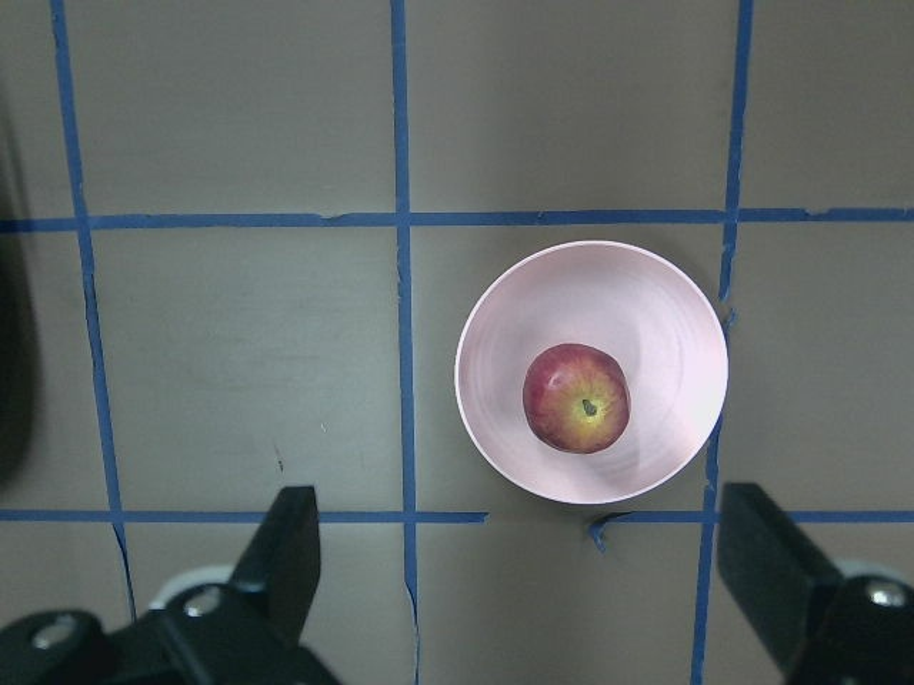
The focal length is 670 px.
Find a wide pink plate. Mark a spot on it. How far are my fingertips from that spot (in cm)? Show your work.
Where the fingertips would meet: at (516, 502), depth ≈ 15.9 cm
Wide pink plate: at (657, 306), depth ≈ 48.5 cm
Forward = object depth − fingertip depth = 48.5 − 15.9 = 32.6 cm
Right of the fingertips ≈ 12.5 cm
Down from the fingertips ≈ -6.3 cm
Straight-line distance = √(forward² + right² + down²) = √(32.6² + 12.5² + (-6.3)²) = 35.5 cm
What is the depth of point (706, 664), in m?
0.56
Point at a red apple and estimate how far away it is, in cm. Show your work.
Position in the image: (574, 398)
Opposite edges: (576, 344), (576, 453)
Size in pixels = 453 − 344 = 109 px
Actual size ≈ 7.4 cm
Distance = focal length × actual size ÷ size in pixels = 670 × 7.4 ÷ 109 = 45.5 cm
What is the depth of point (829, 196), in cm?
47.9
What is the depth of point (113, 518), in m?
0.54
